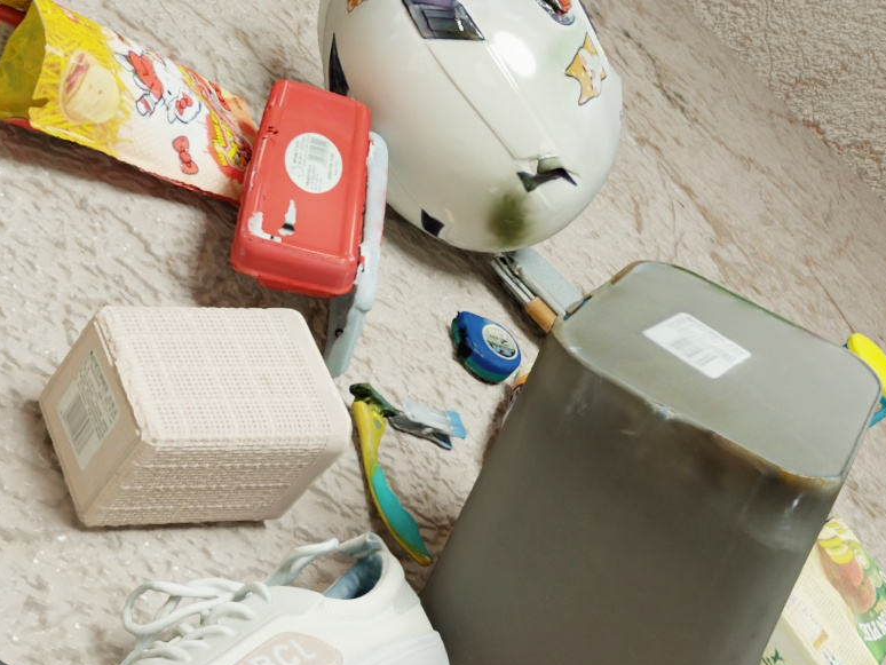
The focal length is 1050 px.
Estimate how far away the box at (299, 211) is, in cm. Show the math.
Endpoints: (370, 115), (327, 366)
Physical span ~ 17.2 cm
Apparent span = sqrt((370 - 327)**2 + (366 - 115)**2) = 255 px
Depth = focal length * physical span / apparent span = 1050 * 17.2 / 255 = 70.8 cm
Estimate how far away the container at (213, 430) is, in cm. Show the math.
Endpoints: (40, 412), (349, 414)
Physical span ~ 15.3 cm
Apparent span = sqrt((349 - 40)**2 + (414 - 412)**2) = 309 px
Depth = focal length * physical span / apparent span = 1050 * 15.3 / 309 = 52.0 cm
